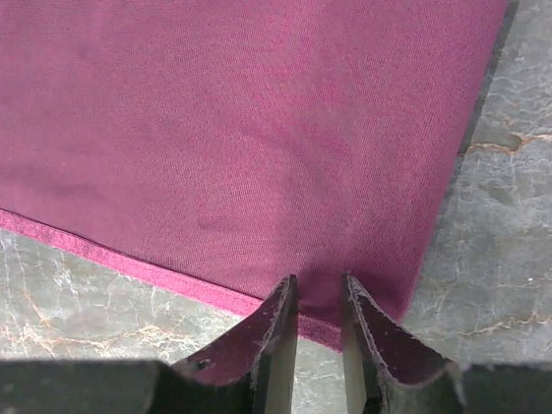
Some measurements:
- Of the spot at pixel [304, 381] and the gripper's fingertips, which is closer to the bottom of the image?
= the spot at pixel [304, 381]
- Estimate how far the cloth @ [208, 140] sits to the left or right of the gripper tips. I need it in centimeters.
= left 4
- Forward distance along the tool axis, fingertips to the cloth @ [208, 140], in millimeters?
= 43
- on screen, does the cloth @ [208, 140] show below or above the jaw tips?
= above
